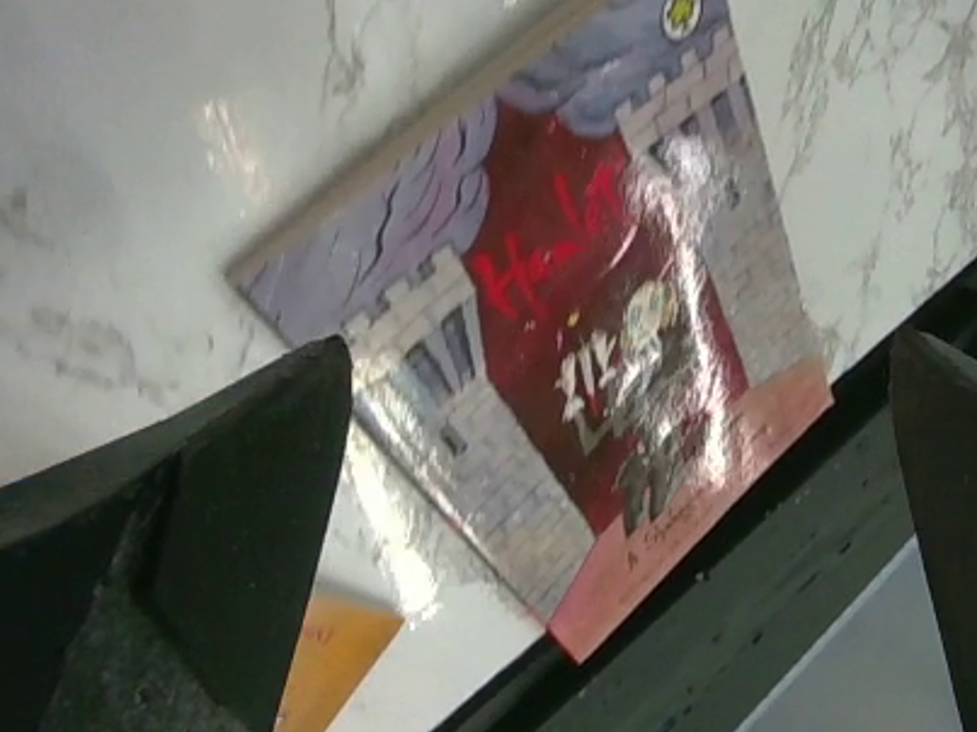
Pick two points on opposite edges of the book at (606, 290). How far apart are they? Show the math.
Real size ≈ 12.6 cm
Edges: (402, 469), (762, 155)
Apparent size = √((762 - 402)² + (469 - 155)²) = 478 px
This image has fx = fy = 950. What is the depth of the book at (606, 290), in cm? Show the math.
Distance = focal length · real size / apparent size = 950 · 12.6 / 478 = 25.0 cm
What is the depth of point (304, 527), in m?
0.13
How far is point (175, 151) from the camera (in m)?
0.17
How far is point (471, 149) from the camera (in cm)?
20.2
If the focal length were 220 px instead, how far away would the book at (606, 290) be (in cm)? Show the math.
Distance = focal length · real size / apparent size = 220 · 12.6 / 478 = 5.8 cm
